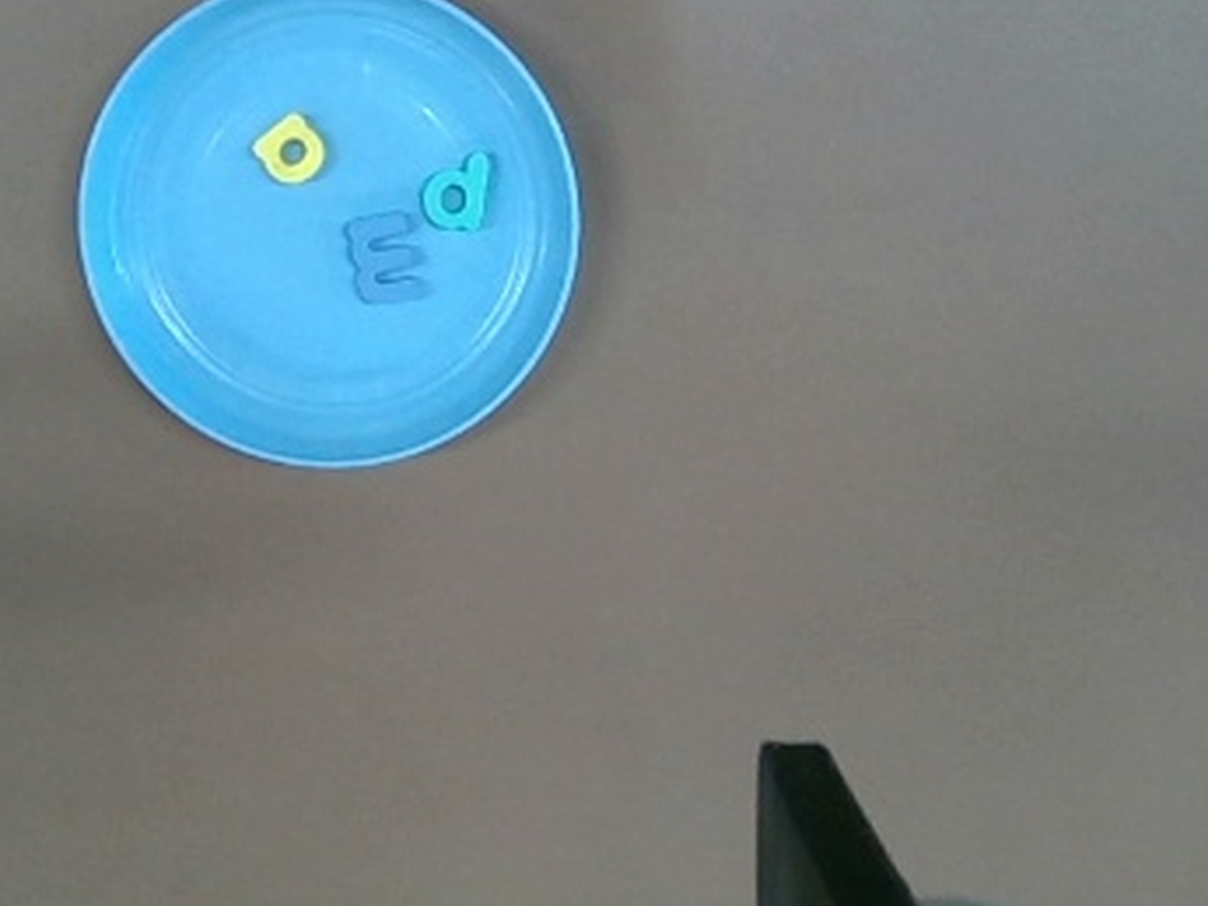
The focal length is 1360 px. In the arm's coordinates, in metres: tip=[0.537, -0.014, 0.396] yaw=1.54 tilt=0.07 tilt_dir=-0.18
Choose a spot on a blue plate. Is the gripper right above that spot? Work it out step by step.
Blue plate: at (323, 183)
Where the gripper would land: (433, 262)
Offset right in the picture ≈ -0.044 m
Offset up in the picture ≈ 0.033 m
Picture right, in the arm's axes = (cos(yaw), sin(yaw)) = (cos(1.54), sin(1.54)) = (0.031, 1.000)
Picture up, in the arm's axes = (-sin(yaw), cos(yaw)) = (-1.000, 0.031)
Move = offset right · picture right + offset up · picture up = -0.044 · (0.031, 1.000) + 0.033 · (-1.000, 0.031) = (-0.034, -0.043) m
New position = tip + move = (0.537, -0.014) + (-0.034, -0.043) = (0.503, -0.057) m
Length of the move = √((-0.034)² + (-0.043)²) = 0.055 m
Lined up (within 0.02 m)? 0.055 ≥ 0.02, so no
